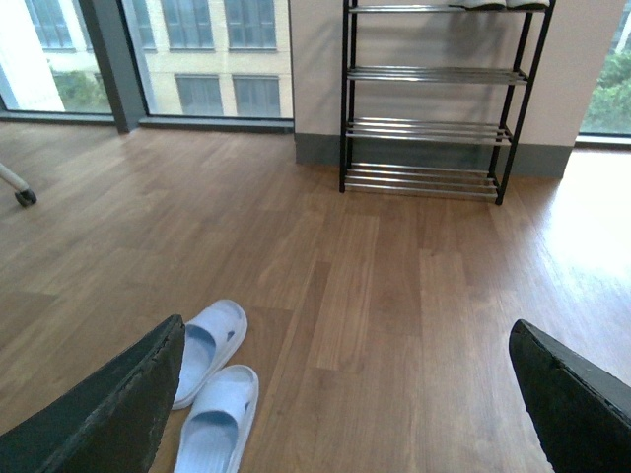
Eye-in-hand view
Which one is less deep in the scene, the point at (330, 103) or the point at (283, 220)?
The point at (283, 220)
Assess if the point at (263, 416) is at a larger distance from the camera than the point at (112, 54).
Nope
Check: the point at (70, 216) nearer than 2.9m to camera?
Yep
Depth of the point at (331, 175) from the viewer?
Around 1.43m
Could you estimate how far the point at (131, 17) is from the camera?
Around 1.78m
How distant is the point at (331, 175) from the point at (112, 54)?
Around 1.19m
